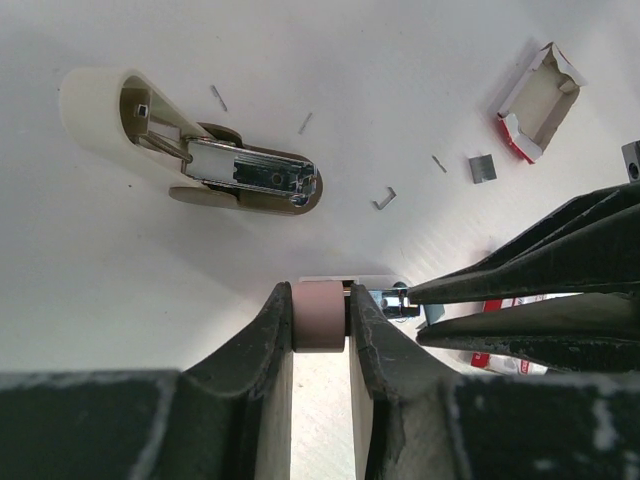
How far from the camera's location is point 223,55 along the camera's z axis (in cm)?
19.1

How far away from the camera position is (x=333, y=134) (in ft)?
0.693

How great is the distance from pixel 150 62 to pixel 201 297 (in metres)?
0.098

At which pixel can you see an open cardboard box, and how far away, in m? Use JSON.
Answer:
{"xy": [538, 100], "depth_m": 0.275}

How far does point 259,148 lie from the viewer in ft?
0.603

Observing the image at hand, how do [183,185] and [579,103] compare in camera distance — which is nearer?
[183,185]

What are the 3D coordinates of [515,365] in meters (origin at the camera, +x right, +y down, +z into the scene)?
(0.110, 0.071, 0.239)

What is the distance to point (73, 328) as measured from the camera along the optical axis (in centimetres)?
16.0

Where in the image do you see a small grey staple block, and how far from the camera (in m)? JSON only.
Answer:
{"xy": [480, 167], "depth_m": 0.250}

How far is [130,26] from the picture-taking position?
175 millimetres

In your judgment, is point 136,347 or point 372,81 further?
point 372,81

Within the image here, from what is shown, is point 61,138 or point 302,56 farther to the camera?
point 302,56

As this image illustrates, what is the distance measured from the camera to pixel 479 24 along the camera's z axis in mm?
258

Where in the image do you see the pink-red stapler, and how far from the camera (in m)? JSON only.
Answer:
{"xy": [319, 317], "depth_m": 0.125}

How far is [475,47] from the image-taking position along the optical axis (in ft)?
0.840

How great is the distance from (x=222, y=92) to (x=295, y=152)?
4.1 centimetres

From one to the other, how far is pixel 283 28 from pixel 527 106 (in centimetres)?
16.4

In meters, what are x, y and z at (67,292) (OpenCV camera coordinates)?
(-0.093, 0.019, 0.160)

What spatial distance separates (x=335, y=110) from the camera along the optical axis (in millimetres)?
212

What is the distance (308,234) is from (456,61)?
14.0 centimetres

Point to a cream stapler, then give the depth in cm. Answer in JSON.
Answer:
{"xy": [191, 152], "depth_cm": 16.2}
